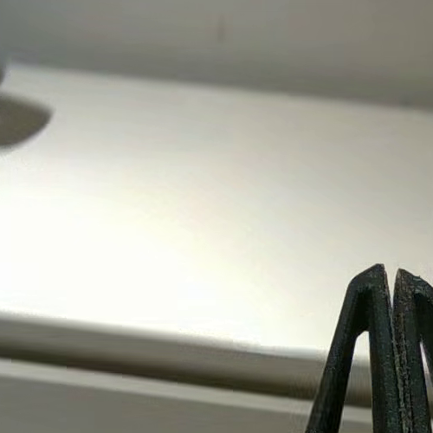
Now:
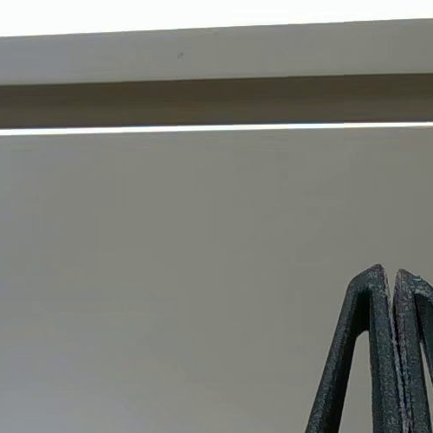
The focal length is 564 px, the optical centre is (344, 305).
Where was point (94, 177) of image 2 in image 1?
[73, 425]
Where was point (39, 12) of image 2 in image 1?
[38, 294]
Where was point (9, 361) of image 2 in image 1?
out of view
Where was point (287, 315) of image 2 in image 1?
out of view
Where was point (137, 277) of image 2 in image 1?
out of view
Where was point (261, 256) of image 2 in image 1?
out of view
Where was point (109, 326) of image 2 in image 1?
out of view
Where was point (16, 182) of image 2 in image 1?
out of view
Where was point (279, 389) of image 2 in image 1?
out of view
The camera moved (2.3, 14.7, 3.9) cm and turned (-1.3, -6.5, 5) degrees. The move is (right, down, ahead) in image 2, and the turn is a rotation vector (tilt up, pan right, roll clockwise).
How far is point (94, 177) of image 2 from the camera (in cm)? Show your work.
Same point in image 1: (73, 425)
Lens distortion: small
Corrected for the turn = (73, 425) rotated by (1.3, 6.5, -5) degrees = (159, 426)
Disparity in y = 426 − 177 = 249 px
Pixels from centre = 426 − 305 = 121 px
Depth = (focal length × move down − pixels from centre × move ahead) / disparity = (564 × 14.7 − 121 × 3.9) / 249 = (8290.8 − 471.9) / 249 = 7818.9 / 249 = 31.4 cm
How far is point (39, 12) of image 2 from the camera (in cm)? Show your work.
Same point in image 1: (38, 294)
Lens distortion: too large to triangulate
Depth ≈ 28.0 cm
